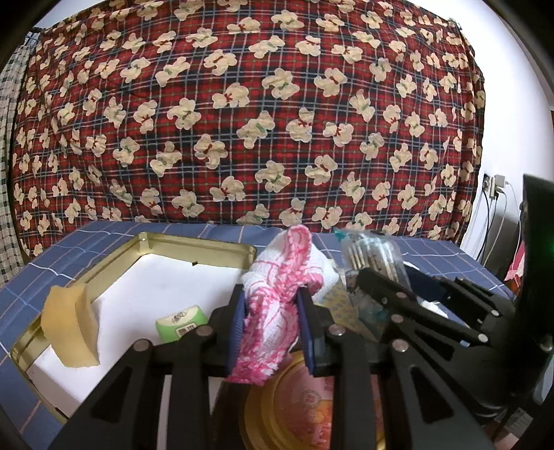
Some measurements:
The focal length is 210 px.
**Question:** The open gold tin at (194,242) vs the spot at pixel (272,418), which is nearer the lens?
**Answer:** the spot at pixel (272,418)

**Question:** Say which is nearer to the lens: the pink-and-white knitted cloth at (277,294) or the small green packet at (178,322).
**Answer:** the pink-and-white knitted cloth

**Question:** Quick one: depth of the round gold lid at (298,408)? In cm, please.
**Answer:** 9.3 cm

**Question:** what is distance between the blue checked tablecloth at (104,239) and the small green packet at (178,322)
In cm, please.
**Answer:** 34.6 cm

